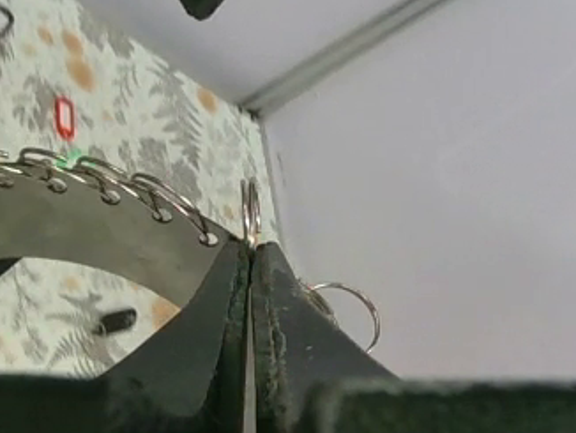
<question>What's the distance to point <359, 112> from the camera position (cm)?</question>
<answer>97.8cm</answer>
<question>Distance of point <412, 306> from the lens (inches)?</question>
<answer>32.9in</answer>
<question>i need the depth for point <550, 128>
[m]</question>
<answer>0.801m</answer>
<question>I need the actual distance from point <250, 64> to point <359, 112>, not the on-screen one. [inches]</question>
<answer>7.2in</answer>
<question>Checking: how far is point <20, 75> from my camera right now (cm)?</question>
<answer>65.5cm</answer>
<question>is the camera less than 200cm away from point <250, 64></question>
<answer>yes</answer>
